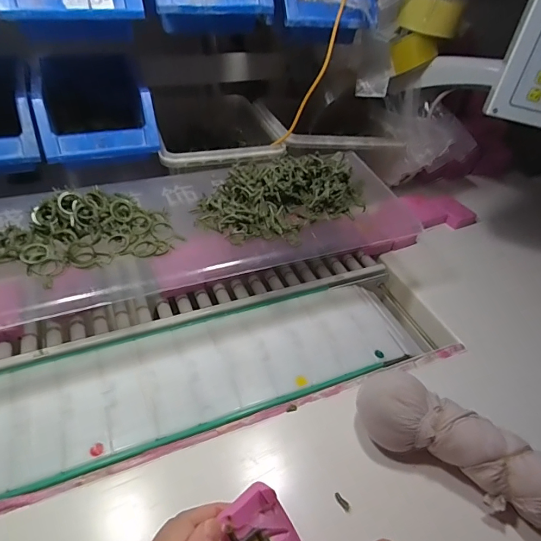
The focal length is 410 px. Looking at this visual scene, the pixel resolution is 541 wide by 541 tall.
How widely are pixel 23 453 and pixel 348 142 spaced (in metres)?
0.50

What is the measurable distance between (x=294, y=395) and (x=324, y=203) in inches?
8.15

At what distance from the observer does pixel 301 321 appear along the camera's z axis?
1.511 ft

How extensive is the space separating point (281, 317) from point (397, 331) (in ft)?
0.44

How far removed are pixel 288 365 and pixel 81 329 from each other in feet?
0.74

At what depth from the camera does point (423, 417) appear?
0.35 meters

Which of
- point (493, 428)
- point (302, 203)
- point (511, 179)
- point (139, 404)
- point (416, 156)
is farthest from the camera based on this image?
point (511, 179)

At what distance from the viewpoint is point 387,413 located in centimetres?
34.8

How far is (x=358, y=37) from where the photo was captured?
21.72 inches

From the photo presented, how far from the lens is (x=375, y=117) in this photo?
2.138ft

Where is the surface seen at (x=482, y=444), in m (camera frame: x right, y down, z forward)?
(0.169, 0.139, 0.329)

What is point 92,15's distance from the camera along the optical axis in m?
0.38

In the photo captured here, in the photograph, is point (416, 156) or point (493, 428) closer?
point (493, 428)

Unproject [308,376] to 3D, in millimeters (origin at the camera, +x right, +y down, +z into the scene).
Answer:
(38, 107, 413)

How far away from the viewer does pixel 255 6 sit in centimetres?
41.7

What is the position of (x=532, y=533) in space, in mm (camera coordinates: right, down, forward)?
(209, 209, 328)

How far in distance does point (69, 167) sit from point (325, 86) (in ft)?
1.39

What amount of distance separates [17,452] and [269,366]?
0.745ft

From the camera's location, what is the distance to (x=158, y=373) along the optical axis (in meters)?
0.40

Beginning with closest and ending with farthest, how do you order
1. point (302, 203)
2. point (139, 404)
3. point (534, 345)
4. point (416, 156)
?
point (139, 404) → point (302, 203) → point (416, 156) → point (534, 345)

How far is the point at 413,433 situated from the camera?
0.34m

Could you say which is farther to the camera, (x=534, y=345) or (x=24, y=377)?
(x=534, y=345)

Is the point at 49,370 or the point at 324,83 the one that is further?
the point at 324,83
